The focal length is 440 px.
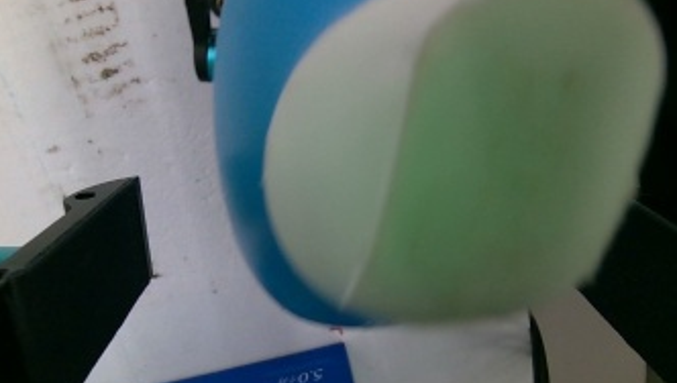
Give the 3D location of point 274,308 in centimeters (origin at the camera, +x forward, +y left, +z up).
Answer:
(31.8, 4.6, -8.4)

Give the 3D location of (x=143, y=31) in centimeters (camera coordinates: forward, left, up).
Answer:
(25.5, 11.6, 9.5)

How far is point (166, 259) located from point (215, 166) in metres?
0.07

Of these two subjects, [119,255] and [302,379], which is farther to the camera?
[302,379]

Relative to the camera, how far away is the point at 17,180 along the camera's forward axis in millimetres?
269

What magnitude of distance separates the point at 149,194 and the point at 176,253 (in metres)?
0.04

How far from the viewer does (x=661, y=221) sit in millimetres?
78

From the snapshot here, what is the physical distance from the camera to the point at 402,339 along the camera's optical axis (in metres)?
0.34

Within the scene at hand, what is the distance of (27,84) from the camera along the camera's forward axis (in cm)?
25.4

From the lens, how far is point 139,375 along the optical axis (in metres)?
0.32

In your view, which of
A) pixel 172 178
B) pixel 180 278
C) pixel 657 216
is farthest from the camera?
pixel 180 278

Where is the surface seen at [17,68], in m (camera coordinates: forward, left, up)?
(0.251, 0.190, 0.073)

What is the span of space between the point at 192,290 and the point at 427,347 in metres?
0.18

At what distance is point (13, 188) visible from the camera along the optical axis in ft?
0.89

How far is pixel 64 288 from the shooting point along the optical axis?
69 mm

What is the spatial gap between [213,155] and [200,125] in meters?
0.02

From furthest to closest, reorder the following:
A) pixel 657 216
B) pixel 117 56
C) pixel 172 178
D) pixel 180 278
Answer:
pixel 180 278
pixel 172 178
pixel 117 56
pixel 657 216

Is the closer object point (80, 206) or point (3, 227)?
point (80, 206)

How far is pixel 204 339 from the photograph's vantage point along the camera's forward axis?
1.041 feet

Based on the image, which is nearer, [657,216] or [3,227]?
[657,216]

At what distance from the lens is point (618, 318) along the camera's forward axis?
0.289ft

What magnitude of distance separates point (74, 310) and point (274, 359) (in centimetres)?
27.6

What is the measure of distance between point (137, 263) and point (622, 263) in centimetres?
9.8
